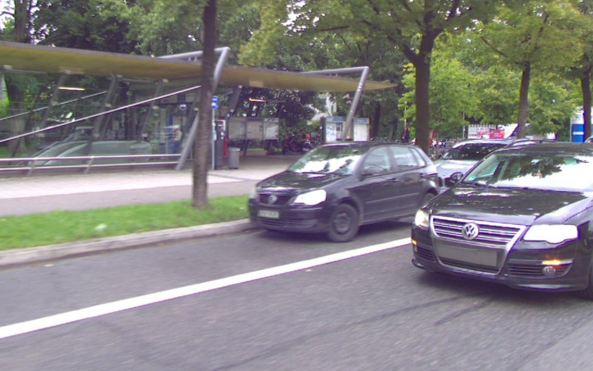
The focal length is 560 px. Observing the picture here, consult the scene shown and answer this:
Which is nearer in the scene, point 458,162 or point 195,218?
point 195,218

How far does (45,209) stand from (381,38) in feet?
31.0

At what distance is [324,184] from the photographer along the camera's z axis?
26.9ft

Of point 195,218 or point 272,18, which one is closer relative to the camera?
point 195,218

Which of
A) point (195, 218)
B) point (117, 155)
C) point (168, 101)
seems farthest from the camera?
point (168, 101)

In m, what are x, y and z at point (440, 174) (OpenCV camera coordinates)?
(2.92, -0.25, 12.07)

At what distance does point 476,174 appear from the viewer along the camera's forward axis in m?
7.18

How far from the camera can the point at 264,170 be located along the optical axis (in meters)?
19.3

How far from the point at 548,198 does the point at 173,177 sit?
11.5 m

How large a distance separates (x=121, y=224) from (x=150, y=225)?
0.46 meters

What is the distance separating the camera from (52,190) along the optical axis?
12.0 metres

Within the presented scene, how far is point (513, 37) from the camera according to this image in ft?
69.4

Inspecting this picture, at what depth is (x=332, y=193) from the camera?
8312mm

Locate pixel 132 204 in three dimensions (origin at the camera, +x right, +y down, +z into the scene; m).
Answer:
(-3.08, 0.36, 10.18)

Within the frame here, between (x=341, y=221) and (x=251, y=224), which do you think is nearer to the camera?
(x=341, y=221)

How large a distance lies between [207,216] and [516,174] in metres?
4.67

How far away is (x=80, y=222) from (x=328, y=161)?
4490mm

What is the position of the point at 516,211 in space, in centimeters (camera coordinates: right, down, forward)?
(206, 22, 570)

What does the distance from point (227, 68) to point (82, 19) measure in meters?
14.4

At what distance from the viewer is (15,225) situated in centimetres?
780

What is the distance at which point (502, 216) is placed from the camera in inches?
222

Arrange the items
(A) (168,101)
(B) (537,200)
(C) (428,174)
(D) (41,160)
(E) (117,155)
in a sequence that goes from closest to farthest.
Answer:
(B) (537,200) → (C) (428,174) → (D) (41,160) → (E) (117,155) → (A) (168,101)

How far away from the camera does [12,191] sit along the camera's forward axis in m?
11.6
